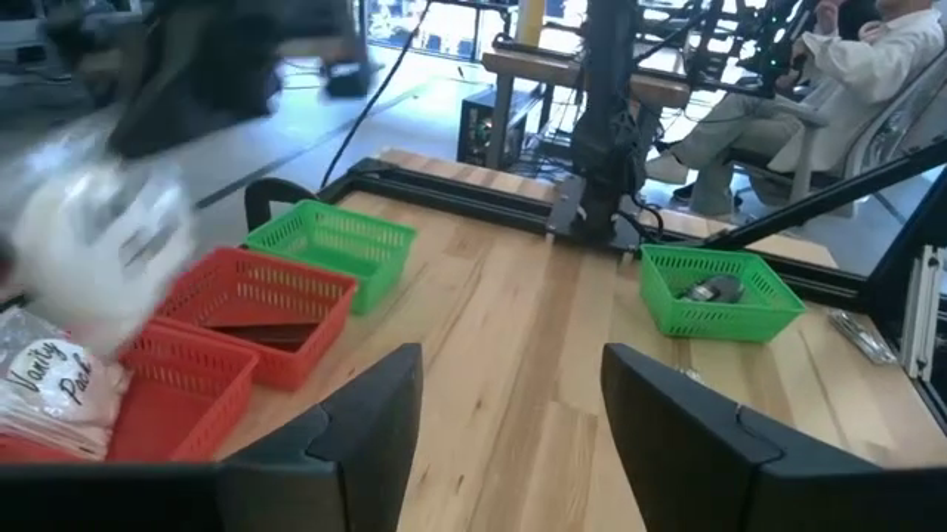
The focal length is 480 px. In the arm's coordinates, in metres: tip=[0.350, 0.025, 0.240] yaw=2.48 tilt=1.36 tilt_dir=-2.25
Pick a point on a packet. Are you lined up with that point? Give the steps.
Packet: at (52, 387)
Where the gripper would land if lowered straight down: below the picture
Gap right in the picture ~ -0.275 m
Gap up in the picture ~ 0.140 m
Picture right, in the arm's axes = (cos(yaw), sin(yaw)) = (cos(2.48), sin(2.48)) = (-0.789, 0.614)
Picture up, in the arm's axes = (-sin(yaw), cos(yaw)) = (-0.614, -0.789)
Move = gap right * picture right + gap up * picture up = -0.275 * (-0.789, 0.614) + 0.140 * (-0.614, -0.789) = (0.131, -0.279) m
Target = tip + move = (0.350, 0.025) + (0.131, -0.279) = (0.481, -0.254) m
Distance to move = sqrt(0.131**2 + (-0.279)**2) = 0.308 m
Lined up (within 0.02 m)? 0.308 >= 0.02, so no
